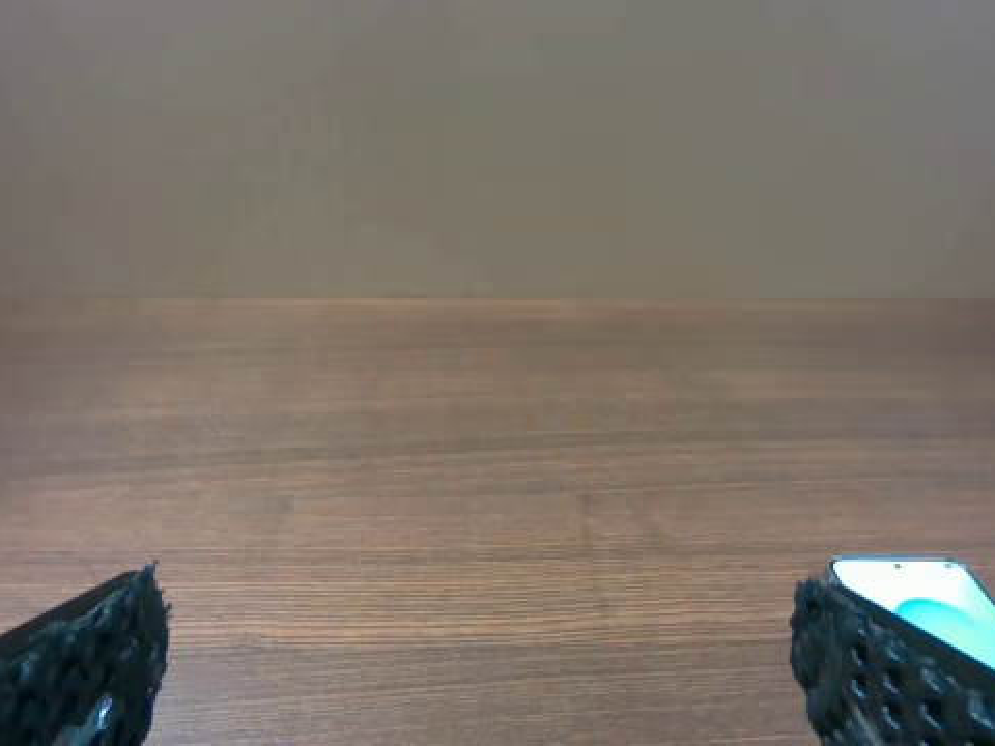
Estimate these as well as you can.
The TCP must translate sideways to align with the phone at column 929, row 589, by 20.7 cm to the right.
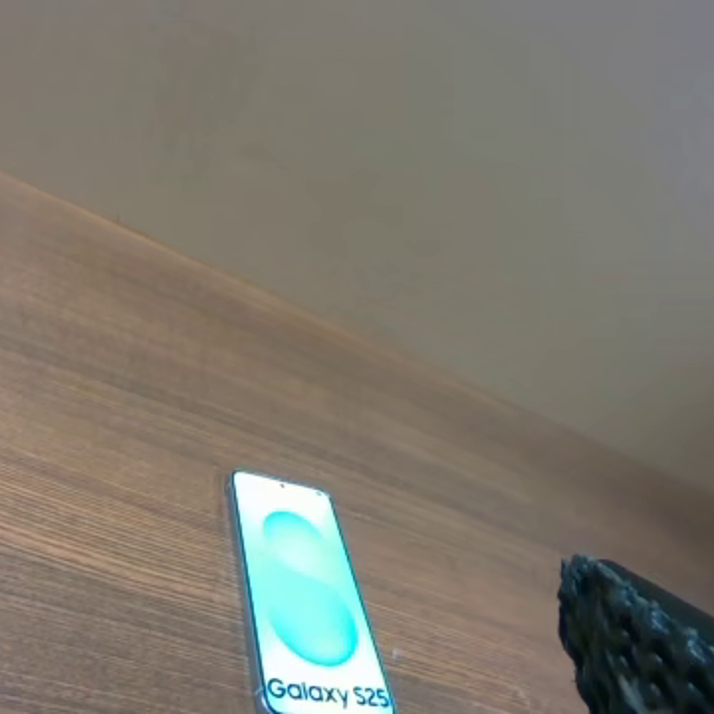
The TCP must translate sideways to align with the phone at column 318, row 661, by 2.0 cm to the right.
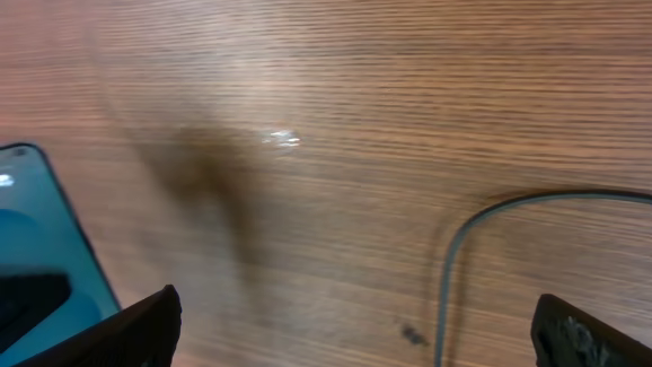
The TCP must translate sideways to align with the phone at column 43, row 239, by 15.9 cm to the left.
